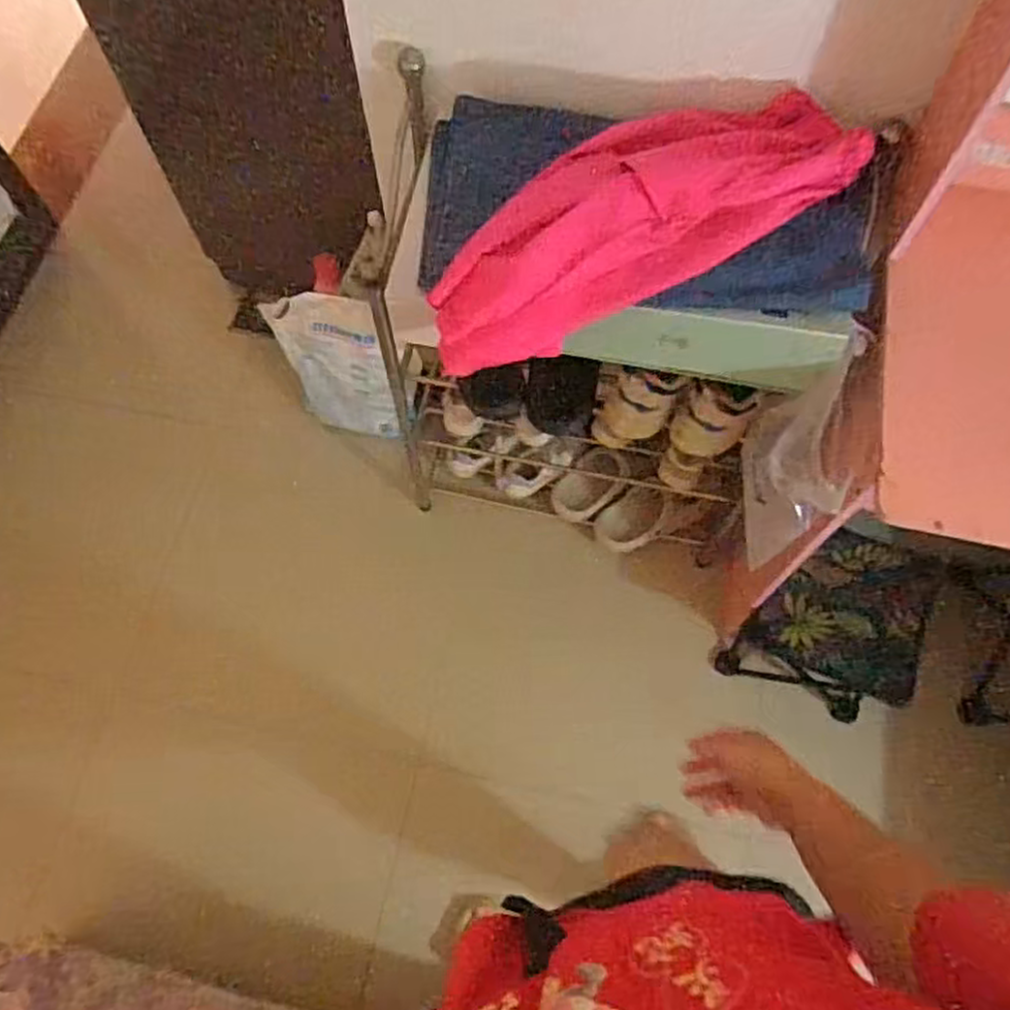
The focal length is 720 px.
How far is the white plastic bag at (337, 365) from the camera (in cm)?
138.4
